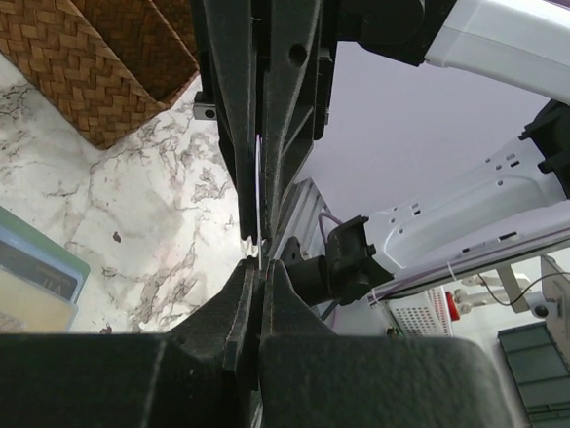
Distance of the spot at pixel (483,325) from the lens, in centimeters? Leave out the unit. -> 266.6
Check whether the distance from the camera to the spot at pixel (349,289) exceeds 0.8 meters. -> No
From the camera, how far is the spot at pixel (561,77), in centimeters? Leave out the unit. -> 28.0
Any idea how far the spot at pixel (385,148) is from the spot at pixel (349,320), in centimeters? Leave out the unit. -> 32.7
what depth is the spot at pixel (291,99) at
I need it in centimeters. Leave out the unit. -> 16.6
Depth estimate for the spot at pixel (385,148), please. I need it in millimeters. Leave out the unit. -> 727
